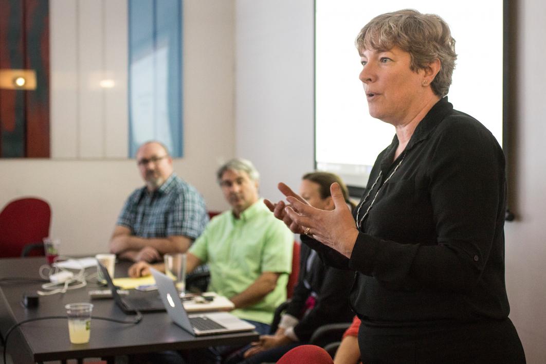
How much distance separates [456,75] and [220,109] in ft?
11.6

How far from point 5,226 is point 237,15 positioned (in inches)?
106

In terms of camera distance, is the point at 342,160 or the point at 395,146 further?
the point at 342,160

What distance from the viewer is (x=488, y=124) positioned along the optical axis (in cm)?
225

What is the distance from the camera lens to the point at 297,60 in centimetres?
429

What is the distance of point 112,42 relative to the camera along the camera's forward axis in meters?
5.42

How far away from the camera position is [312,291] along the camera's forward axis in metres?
2.92

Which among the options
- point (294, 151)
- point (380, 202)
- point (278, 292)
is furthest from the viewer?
point (294, 151)

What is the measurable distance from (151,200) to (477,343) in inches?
123

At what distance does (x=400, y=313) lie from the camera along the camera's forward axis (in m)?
1.43

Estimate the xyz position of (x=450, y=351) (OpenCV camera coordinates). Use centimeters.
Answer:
(39, 37, 138)

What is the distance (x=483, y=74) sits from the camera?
7.48ft

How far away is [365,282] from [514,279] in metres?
0.86

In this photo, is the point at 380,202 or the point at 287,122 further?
the point at 287,122

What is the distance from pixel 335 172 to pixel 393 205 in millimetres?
2180

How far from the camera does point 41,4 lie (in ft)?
16.9

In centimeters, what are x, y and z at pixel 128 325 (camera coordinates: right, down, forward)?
(-51, 51, 223)

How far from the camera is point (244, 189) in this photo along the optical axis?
3.46m

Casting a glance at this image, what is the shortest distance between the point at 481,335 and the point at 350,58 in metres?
2.29

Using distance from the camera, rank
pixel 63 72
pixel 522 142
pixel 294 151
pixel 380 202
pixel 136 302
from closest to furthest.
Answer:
pixel 380 202 → pixel 522 142 → pixel 136 302 → pixel 294 151 → pixel 63 72

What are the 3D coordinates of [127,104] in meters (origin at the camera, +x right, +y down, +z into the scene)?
(-1.27, -0.68, 5.49)

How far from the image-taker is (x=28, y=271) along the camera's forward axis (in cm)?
336

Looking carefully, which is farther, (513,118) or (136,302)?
(136,302)
